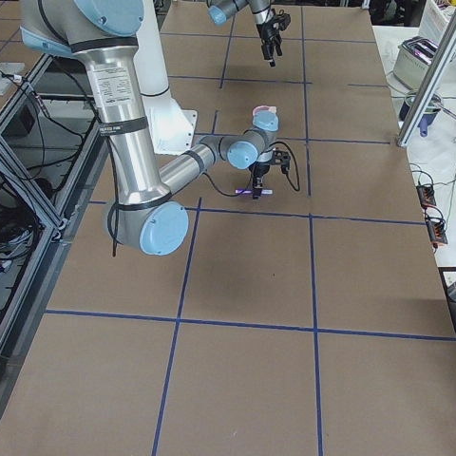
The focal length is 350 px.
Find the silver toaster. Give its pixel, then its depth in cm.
(415, 55), 175.3 cm
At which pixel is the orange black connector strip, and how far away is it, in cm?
(437, 228), 127.9 cm
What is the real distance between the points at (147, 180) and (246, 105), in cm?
101.6
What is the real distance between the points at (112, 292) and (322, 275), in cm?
65.2
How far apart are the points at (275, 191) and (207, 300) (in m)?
0.483
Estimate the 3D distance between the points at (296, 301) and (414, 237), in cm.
47.6
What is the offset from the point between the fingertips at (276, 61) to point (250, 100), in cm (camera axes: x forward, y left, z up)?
10.0, 11.4, -13.5
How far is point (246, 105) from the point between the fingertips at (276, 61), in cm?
22.7
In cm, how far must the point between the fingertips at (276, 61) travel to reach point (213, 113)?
35.5
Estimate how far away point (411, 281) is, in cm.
109.2
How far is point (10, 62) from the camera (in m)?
1.805
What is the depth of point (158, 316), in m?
1.028
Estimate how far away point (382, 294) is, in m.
1.073
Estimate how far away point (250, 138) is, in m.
0.994
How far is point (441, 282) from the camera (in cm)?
110.7
